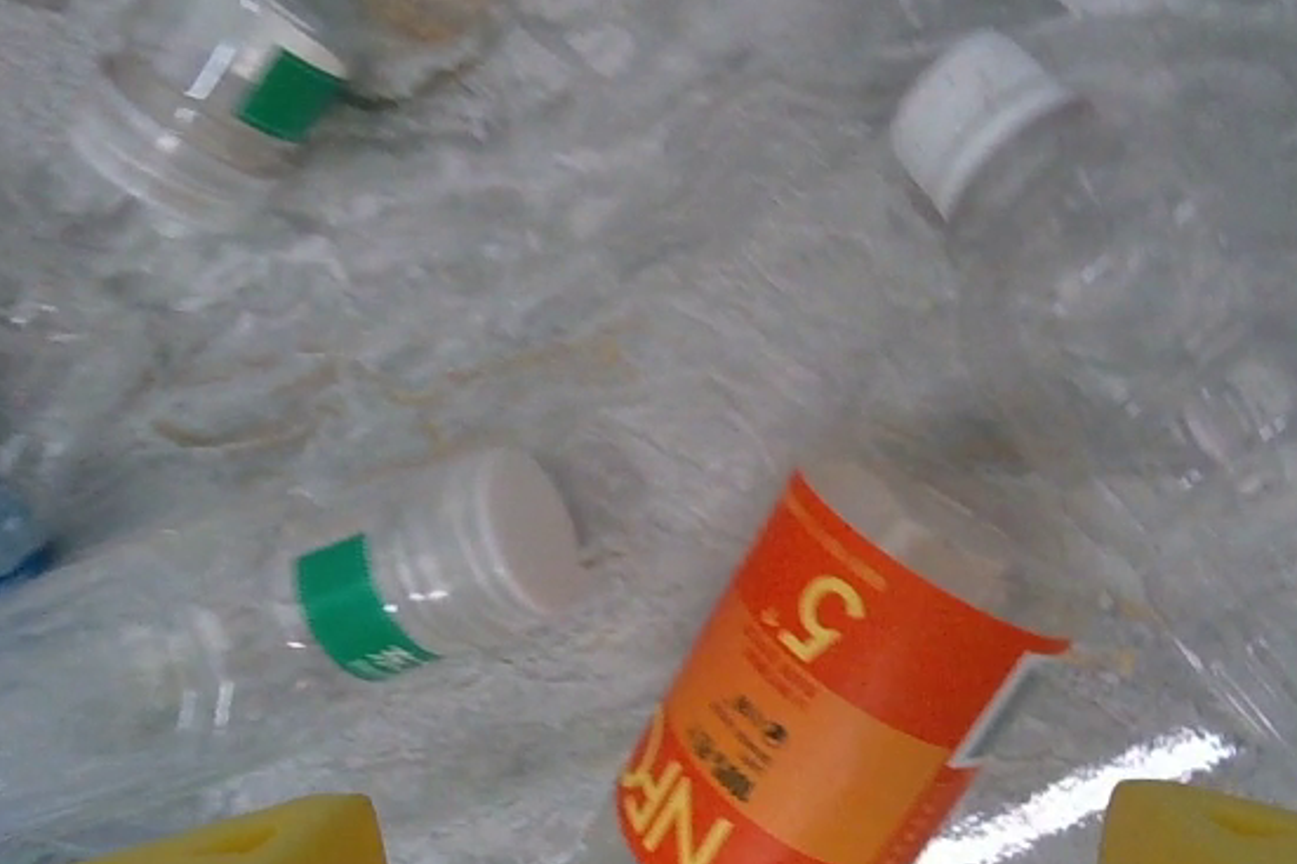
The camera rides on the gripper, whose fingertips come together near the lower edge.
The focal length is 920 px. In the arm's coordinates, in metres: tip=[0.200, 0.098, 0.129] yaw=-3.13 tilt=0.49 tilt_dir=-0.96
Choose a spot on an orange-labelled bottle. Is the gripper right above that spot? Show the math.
Orange-labelled bottle: at (822, 721)
Spot straight below the gripper: (840, 692)
Error right in the image ≈ -0.003 m
Error up in the image ≈ -0.005 m
Image right, in the arm's axes = (cos(yaw), sin(yaw)) = (cos(-3.13), sin(-3.13)) = (-1.000, -0.012)
Image up, in the arm's axes = (-sin(yaw), cos(yaw)) = (0.012, -1.000)
Move = error right * image right + error up * image up = -0.003 * (-1.000, -0.012) + (-0.005) * (0.012, -1.000) = (0.003, 0.005) m
New position = tip + move = (0.200, 0.098) + (0.003, 0.005) = (0.203, 0.103) m
Length of the move = sqrt(0.003^2 + 0.005^2) = 0.006 m
Lined up (within 0.02 m)? 0.006 < 0.02, so yes
